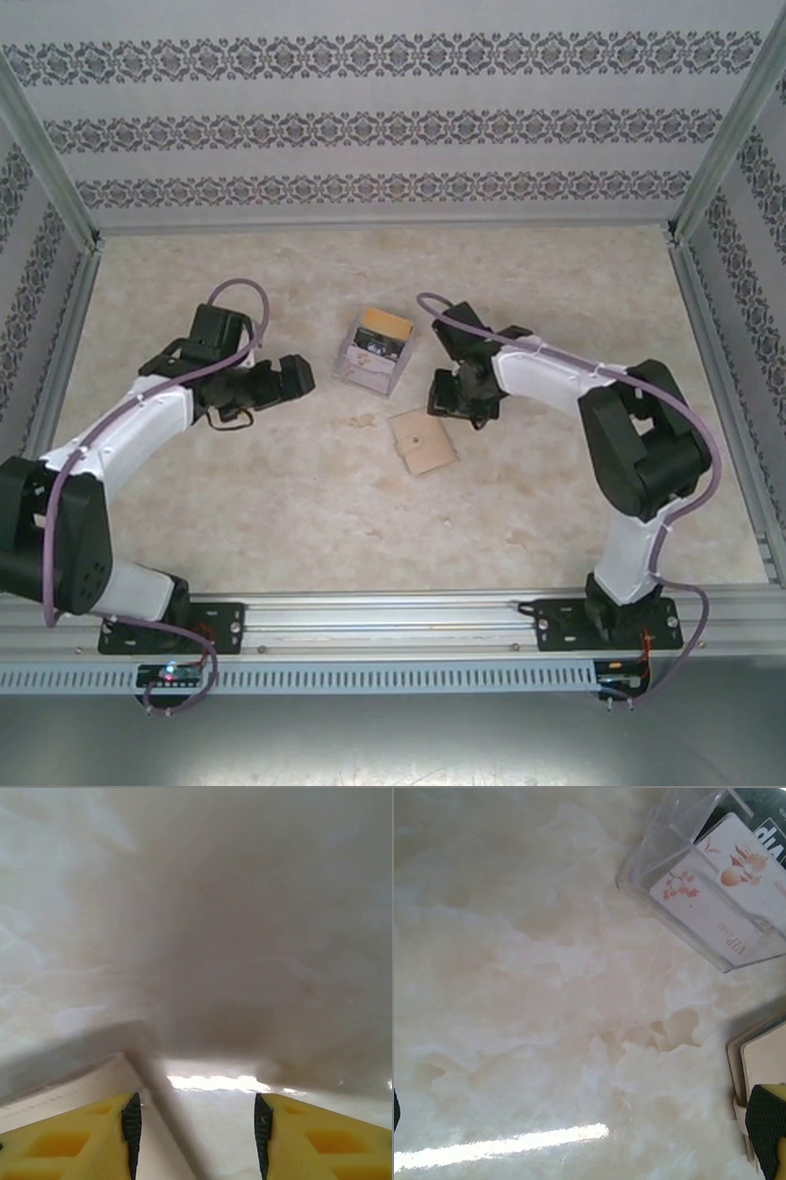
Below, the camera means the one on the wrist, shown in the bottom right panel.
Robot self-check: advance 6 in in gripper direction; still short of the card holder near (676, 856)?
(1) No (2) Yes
1
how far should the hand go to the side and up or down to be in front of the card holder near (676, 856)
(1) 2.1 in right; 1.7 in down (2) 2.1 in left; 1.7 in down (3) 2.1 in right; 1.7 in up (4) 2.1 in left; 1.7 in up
3
